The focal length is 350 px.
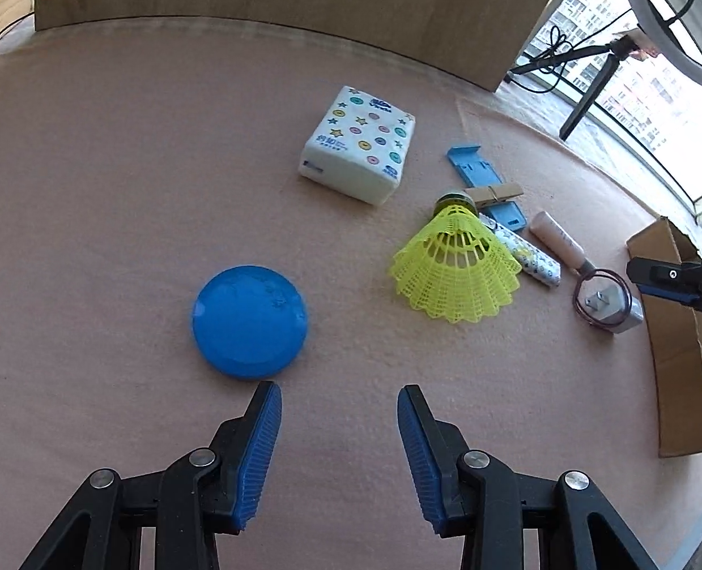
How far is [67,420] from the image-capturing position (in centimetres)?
10.6

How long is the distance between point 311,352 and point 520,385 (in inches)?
5.04

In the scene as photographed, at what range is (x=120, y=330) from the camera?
131 mm

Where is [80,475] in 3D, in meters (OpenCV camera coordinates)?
(-0.116, 0.081, 0.098)

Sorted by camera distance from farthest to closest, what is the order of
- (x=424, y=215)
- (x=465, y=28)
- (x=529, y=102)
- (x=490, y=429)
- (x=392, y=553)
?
(x=529, y=102)
(x=465, y=28)
(x=424, y=215)
(x=490, y=429)
(x=392, y=553)

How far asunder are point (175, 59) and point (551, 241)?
33.0 centimetres

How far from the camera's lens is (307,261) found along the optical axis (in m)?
0.175

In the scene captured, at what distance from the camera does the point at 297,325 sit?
146 mm

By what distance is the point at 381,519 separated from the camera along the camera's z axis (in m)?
0.133

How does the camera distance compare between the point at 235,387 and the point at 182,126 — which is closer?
the point at 235,387

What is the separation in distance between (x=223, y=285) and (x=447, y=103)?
26.7 centimetres

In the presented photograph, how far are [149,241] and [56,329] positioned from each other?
2.56 inches

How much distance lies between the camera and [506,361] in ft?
0.623

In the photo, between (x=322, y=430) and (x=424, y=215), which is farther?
(x=424, y=215)

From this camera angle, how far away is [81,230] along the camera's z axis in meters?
0.140

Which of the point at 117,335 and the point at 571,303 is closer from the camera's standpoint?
the point at 117,335

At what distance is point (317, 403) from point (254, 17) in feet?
1.131

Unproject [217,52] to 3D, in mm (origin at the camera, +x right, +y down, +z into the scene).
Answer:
(-108, -195, 227)

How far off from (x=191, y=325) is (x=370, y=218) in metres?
0.115

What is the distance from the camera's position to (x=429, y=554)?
0.431 feet

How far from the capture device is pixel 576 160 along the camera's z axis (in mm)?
349

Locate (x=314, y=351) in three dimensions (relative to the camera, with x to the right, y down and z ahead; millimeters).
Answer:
(-17, 30, 157)

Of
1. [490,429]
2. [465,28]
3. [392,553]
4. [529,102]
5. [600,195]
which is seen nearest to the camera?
[392,553]
